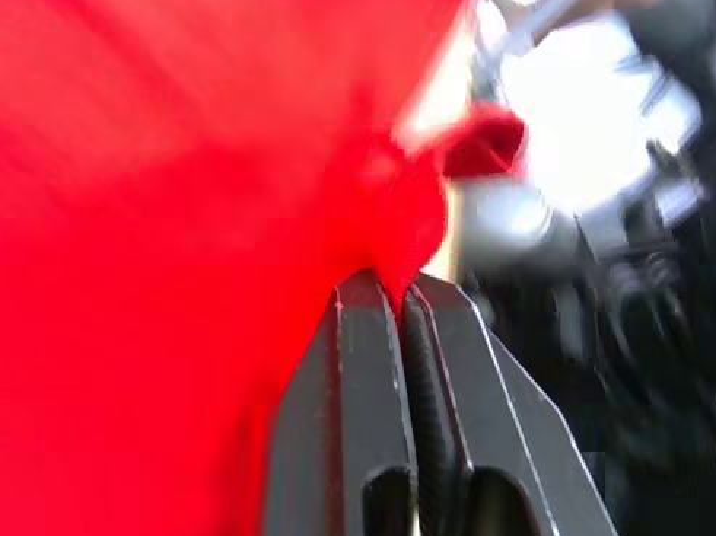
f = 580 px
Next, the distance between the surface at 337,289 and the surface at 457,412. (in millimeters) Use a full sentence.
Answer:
Measured in 3D, the distance from the surface at 337,289 to the surface at 457,412 is 24 mm.
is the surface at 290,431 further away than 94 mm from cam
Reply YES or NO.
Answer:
NO.
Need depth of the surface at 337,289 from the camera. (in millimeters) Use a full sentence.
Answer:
The estimated depth of the surface at 337,289 from the camera is 79 mm.
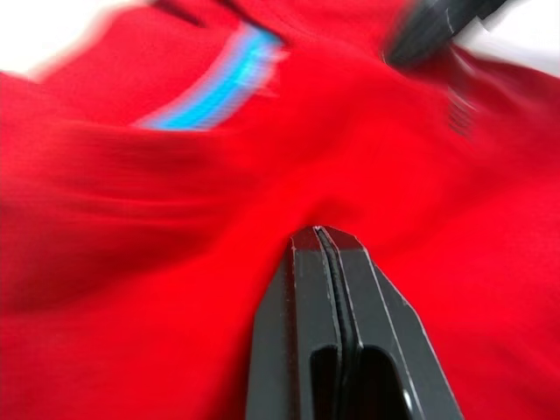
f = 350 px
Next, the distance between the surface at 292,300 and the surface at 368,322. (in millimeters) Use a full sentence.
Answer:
Measured in 3D, the distance from the surface at 292,300 to the surface at 368,322 is 14 mm.
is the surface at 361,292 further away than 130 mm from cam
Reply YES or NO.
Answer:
NO.
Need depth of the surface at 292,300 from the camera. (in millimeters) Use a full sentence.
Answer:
The estimated depth of the surface at 292,300 from the camera is 63 mm.
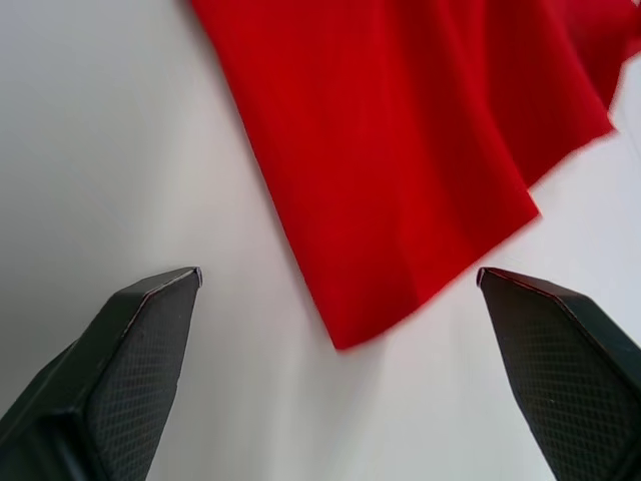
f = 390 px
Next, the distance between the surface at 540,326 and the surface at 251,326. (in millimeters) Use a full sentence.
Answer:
Measured in 3D, the distance from the surface at 540,326 to the surface at 251,326 is 66 mm.
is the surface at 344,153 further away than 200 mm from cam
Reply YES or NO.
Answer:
NO.
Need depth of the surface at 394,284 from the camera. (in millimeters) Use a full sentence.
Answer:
The estimated depth of the surface at 394,284 from the camera is 118 mm.
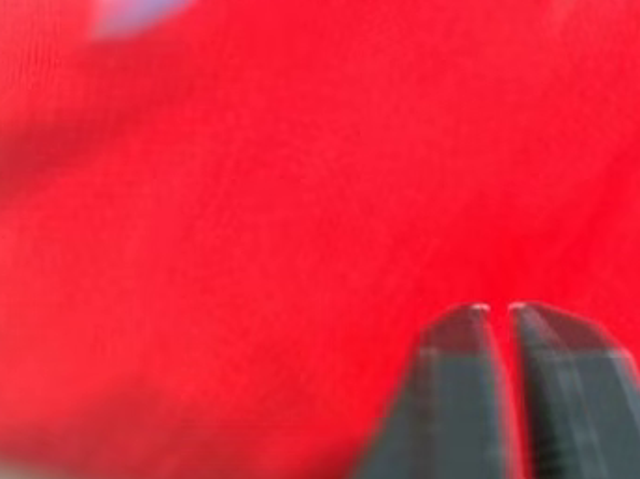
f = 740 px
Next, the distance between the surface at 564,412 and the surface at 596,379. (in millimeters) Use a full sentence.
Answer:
Measured in 3D, the distance from the surface at 564,412 to the surface at 596,379 is 6 mm.
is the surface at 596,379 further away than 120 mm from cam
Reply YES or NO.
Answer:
NO.
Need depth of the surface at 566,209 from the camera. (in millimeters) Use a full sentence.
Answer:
The estimated depth of the surface at 566,209 from the camera is 151 mm.
